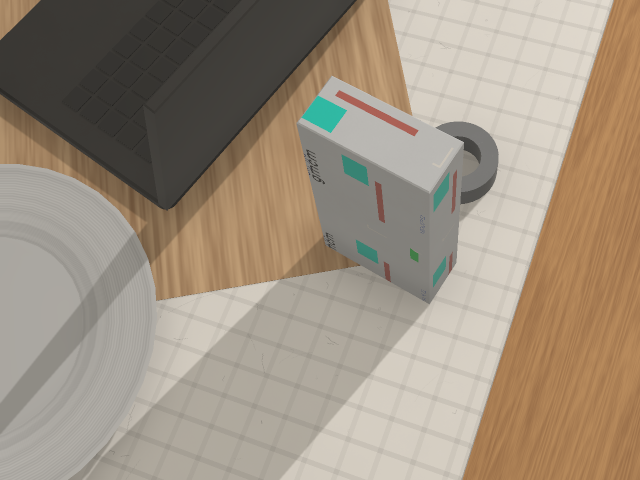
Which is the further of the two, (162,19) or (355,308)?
(162,19)

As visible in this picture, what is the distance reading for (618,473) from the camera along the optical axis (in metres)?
1.253

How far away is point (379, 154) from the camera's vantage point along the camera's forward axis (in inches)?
20.65

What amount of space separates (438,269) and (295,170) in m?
0.144

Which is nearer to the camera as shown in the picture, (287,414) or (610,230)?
(287,414)

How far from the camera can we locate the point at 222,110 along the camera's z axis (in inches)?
25.39

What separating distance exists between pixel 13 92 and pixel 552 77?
0.406 metres

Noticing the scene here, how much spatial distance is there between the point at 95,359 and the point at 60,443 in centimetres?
5.9

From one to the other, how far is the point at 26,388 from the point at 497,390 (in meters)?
0.784

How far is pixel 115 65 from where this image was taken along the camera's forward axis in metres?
0.755

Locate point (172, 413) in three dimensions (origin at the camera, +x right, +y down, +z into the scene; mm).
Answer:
(-97, 115, 653)

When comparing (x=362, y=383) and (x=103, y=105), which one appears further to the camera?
(x=103, y=105)

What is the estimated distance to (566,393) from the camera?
4.267 ft

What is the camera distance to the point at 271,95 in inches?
29.17

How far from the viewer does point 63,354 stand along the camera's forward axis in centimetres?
67.3

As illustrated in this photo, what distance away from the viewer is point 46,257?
704mm

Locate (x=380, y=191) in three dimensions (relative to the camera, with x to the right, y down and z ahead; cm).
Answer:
(3.4, -2.7, 54.9)
